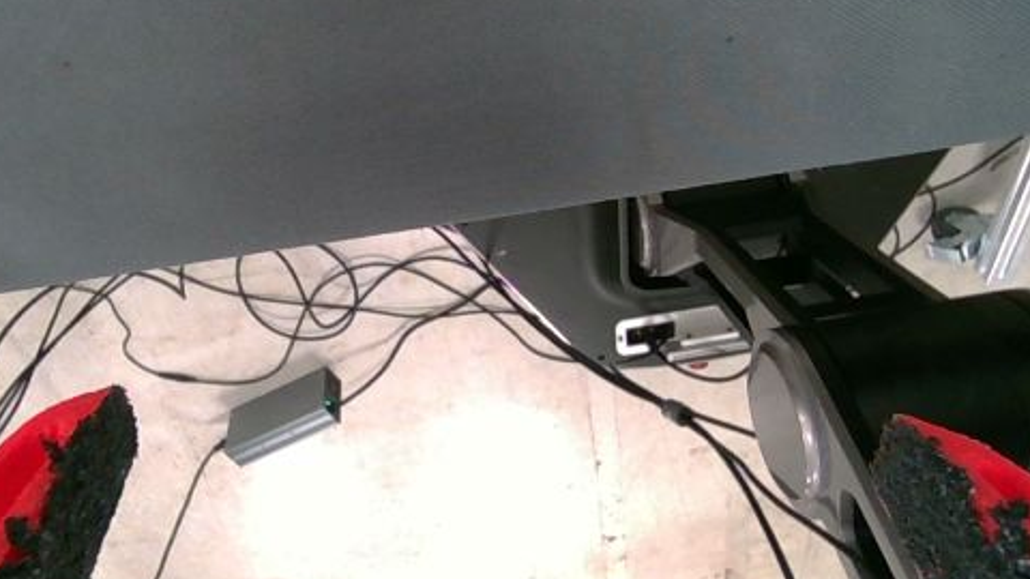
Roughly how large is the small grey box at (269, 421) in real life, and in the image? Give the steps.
True size ≈ 22.0 cm
Edges: (225, 442), (341, 390)
Size in pixels = sqrt((341 - 225)^2 + (442 - 390)^2) = 127 px
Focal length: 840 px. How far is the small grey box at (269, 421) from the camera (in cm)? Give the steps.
Distance from the camera = focal length * true size / size in pixels = 840 * 22.0 / 127 = 145.5 cm
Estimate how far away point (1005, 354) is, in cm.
48.9
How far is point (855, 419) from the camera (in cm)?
47.2
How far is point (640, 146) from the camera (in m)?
0.217
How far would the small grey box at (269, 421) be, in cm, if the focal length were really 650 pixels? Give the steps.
Distance from the camera = focal length * true size / size in pixels = 650 * 22.0 / 127 = 112.6 cm
